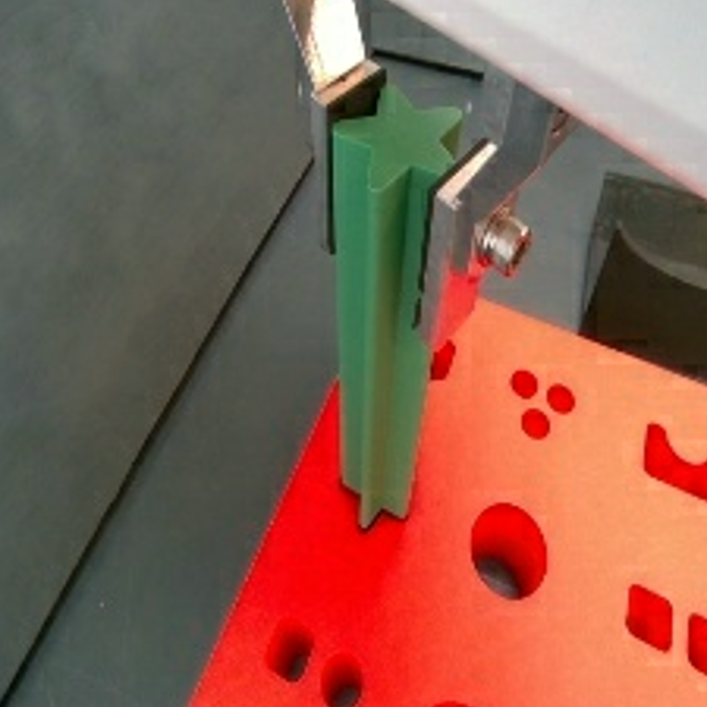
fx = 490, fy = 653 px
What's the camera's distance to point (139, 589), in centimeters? 27.7cm
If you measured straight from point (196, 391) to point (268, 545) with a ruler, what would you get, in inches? 5.4in
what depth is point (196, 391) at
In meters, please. 0.342m
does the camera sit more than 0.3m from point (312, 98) no
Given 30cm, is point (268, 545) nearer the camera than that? yes
